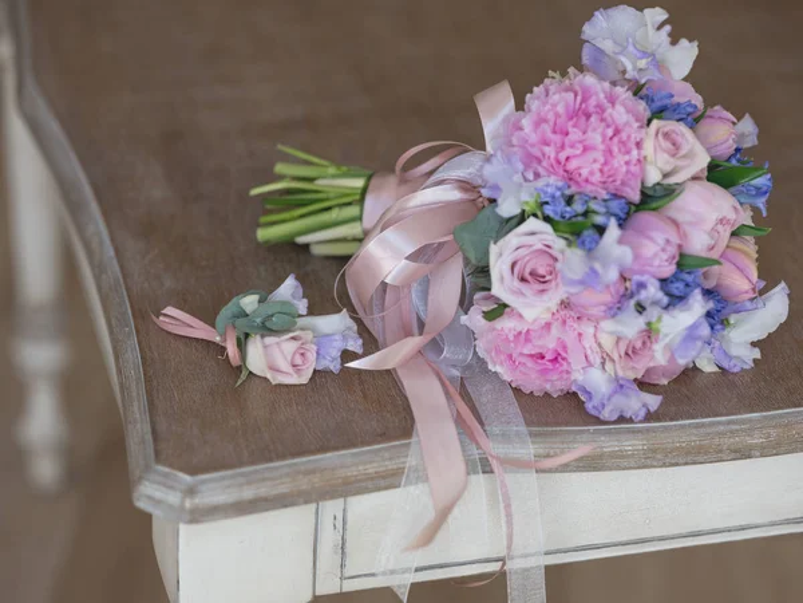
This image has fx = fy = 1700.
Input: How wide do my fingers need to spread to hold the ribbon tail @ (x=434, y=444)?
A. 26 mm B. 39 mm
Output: A.
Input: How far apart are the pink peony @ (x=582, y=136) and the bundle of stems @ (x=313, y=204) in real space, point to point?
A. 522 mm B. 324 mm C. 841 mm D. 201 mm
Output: B.
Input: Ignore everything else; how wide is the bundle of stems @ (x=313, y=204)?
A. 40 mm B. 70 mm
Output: B.
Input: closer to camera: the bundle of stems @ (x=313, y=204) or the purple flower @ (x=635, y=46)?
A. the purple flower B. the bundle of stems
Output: A.
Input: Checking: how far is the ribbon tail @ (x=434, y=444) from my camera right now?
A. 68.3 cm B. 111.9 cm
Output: B.
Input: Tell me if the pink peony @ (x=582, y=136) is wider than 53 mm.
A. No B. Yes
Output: B.
